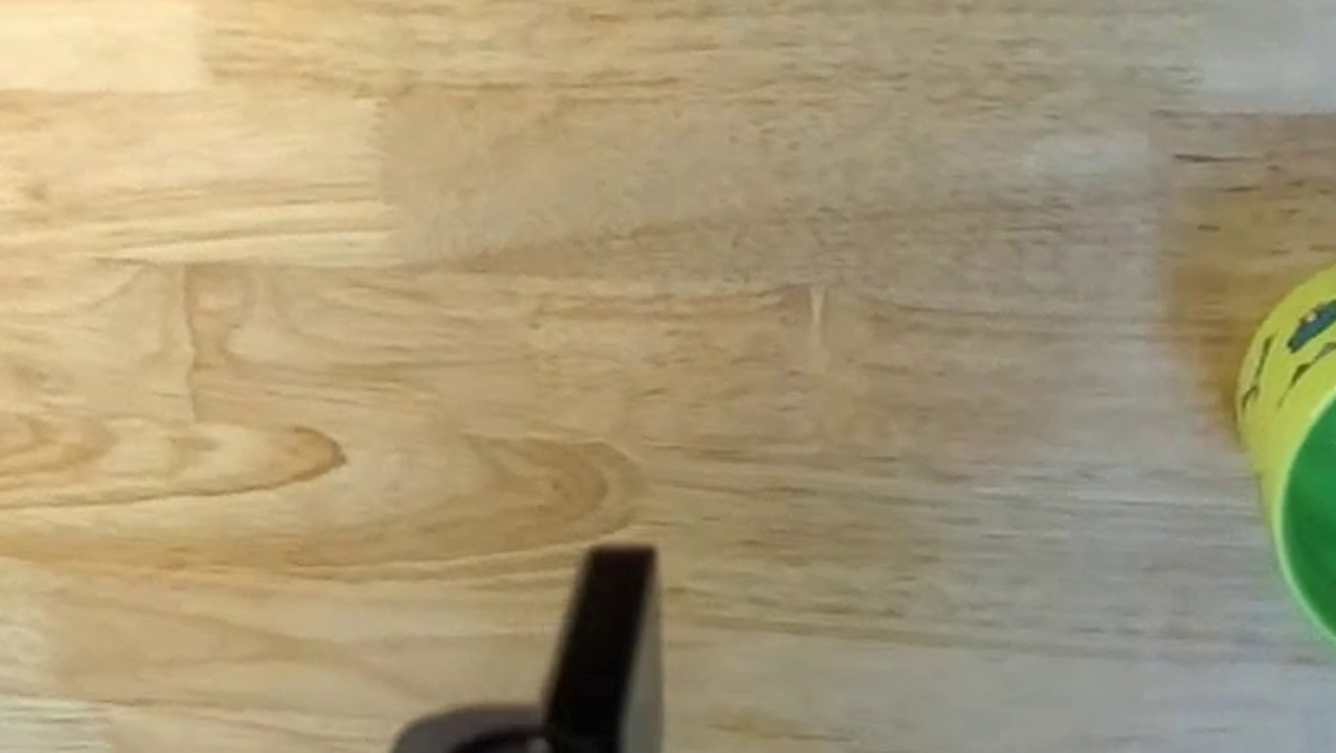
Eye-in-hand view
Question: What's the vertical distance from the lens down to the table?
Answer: 44.7 centimetres

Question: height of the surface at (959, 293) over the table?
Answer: 0.0 centimetres

